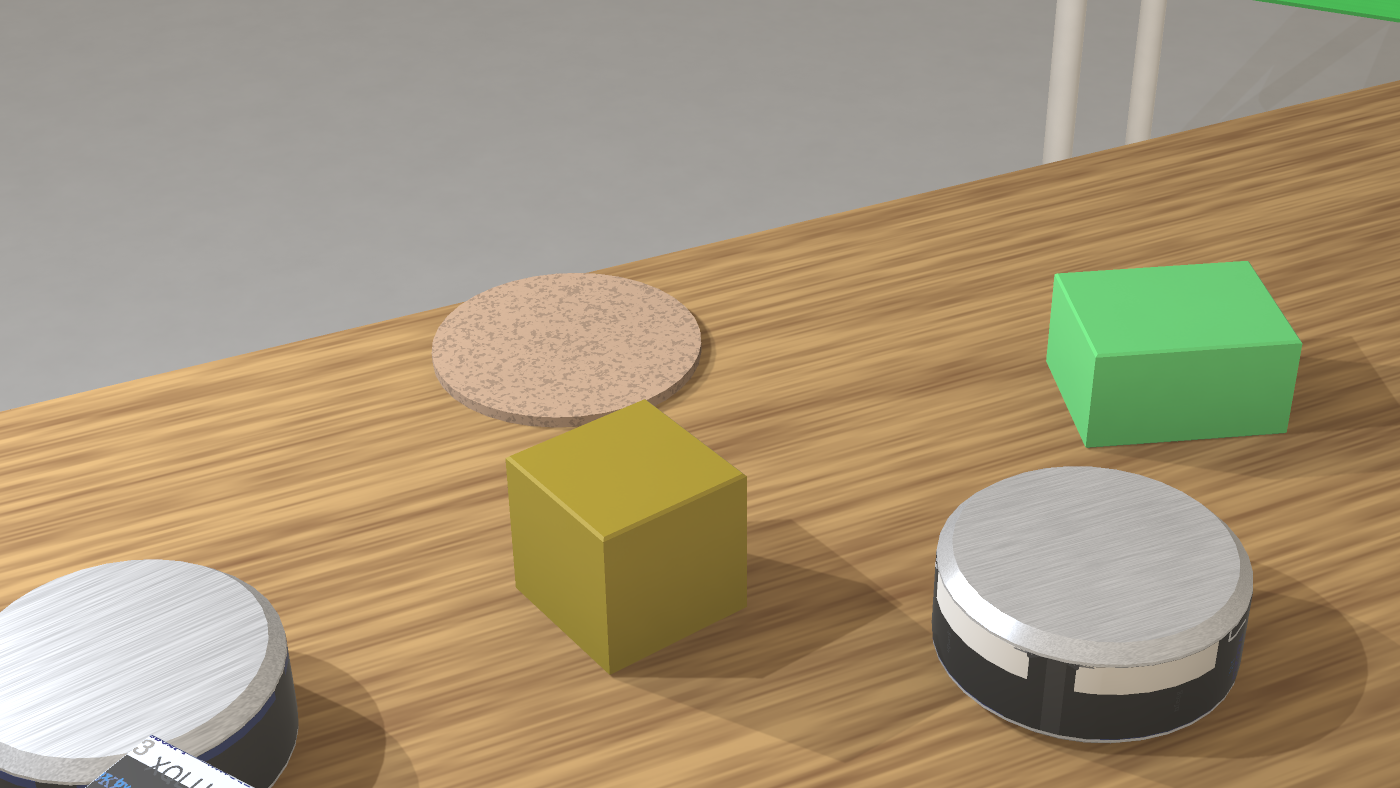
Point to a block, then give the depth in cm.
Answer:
(628, 533), 54.9 cm

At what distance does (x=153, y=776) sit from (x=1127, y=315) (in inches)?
14.05

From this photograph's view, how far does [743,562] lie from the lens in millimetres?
584

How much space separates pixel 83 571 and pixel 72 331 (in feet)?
5.715

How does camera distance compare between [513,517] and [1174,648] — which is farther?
[513,517]

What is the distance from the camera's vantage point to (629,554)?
0.553 meters

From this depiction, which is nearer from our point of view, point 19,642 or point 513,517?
point 19,642

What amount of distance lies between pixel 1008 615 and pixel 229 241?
1.957 m

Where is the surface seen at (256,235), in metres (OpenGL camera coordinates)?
(-0.514, 0.184, -2.389)

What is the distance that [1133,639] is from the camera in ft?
1.733

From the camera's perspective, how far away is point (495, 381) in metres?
0.688

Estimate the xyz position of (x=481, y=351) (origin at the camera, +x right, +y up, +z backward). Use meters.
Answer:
(-0.075, 0.014, -0.704)

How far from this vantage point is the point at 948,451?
25.92 inches

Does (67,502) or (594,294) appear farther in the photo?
(594,294)

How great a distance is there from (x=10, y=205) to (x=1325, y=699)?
7.093ft

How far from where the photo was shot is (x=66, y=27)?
2.889m

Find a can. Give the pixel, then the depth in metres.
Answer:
(1090, 604), 0.540 metres

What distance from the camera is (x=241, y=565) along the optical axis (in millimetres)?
614

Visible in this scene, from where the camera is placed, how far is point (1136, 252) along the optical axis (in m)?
0.762
